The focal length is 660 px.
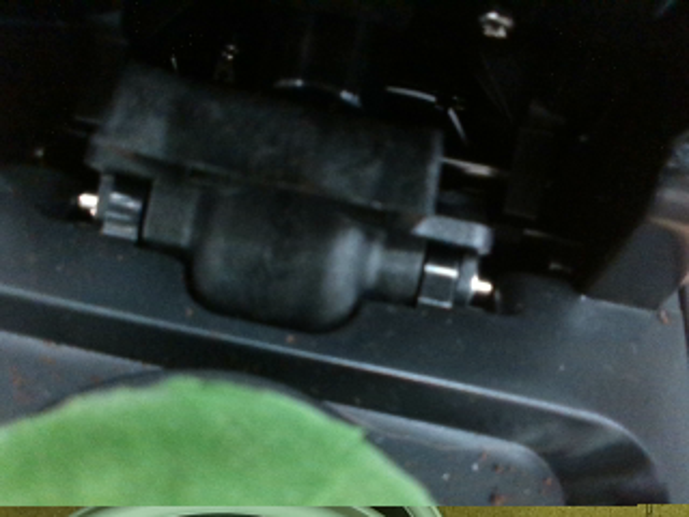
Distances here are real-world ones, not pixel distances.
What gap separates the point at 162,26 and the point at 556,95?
61mm

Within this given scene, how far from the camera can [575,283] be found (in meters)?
0.094

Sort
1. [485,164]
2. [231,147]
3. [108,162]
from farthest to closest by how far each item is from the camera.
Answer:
[485,164] > [108,162] > [231,147]

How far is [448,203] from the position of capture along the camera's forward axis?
0.093 meters

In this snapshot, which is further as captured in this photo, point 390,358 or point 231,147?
point 390,358

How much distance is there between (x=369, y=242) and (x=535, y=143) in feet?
0.106

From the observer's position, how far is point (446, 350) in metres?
0.086

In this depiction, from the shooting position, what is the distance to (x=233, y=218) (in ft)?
0.272

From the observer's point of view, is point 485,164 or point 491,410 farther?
point 485,164

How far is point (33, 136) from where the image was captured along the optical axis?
9.8cm

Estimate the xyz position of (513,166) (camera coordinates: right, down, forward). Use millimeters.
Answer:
(24, -14, 100)

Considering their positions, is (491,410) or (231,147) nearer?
(231,147)

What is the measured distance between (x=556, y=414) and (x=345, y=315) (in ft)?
0.097

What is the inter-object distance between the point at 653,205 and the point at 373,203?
39mm

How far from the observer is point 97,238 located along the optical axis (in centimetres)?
8.8

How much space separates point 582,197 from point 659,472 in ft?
0.126

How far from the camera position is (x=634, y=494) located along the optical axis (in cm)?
8.1

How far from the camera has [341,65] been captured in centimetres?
8.9

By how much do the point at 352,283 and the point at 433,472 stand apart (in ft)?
0.088

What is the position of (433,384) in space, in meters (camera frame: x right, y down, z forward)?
(0.010, 0.016, 0.083)

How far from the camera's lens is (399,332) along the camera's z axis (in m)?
0.086

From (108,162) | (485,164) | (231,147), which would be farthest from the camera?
(485,164)

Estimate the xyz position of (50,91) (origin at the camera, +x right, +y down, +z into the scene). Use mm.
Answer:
(-45, -25, 98)
